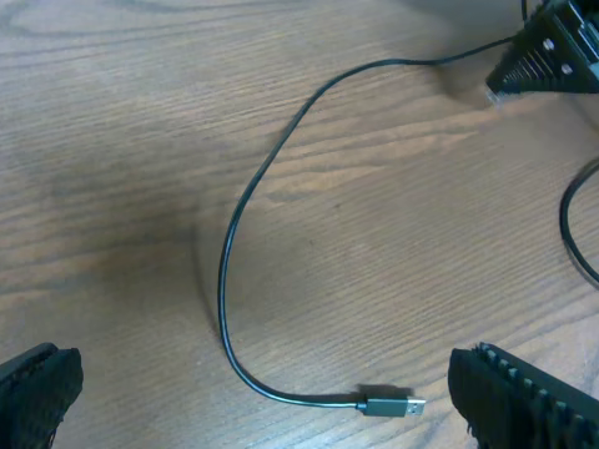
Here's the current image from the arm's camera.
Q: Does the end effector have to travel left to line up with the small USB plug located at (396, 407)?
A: No.
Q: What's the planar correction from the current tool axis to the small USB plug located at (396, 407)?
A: Right by 3.3 inches, down by 5.9 inches.
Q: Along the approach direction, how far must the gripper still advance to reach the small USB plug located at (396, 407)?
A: Around 4.5 inches.
